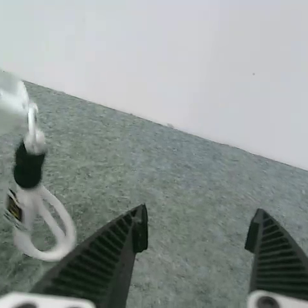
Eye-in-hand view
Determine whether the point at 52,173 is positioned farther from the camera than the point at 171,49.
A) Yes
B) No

B)

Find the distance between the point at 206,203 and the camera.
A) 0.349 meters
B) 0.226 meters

A)

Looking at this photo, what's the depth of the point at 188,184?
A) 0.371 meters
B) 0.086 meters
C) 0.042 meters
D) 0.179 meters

A)

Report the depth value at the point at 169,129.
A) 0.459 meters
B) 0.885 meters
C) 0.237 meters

A)

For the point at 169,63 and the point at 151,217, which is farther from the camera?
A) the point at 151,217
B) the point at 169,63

B)

